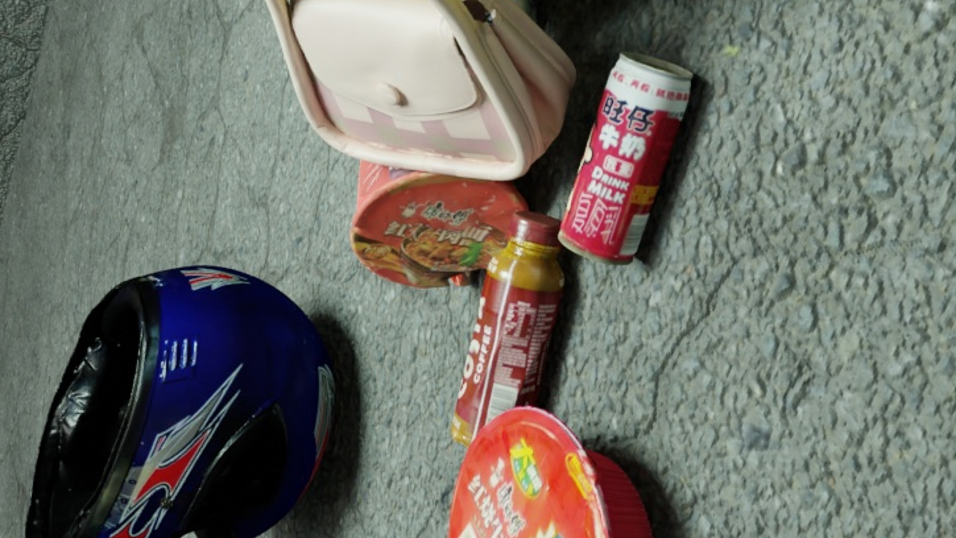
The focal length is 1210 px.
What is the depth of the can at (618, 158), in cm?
79.7
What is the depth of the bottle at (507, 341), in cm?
88.3
